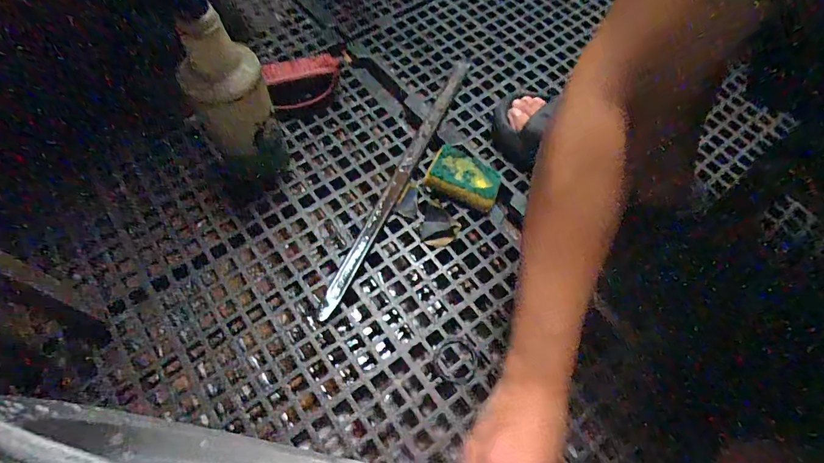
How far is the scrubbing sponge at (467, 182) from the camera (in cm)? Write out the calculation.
Endpoints: (431, 162), (498, 194)
Real size ≈ 10.1 cm
Size in pixels = √((498 − 431)² + (194 − 162)²) = 74 px
Focal length ≈ 420 px
Distance from the camera = focal length × real size ÷ size in pixels = 420 × 10.1 ÷ 74 = 57.3 cm
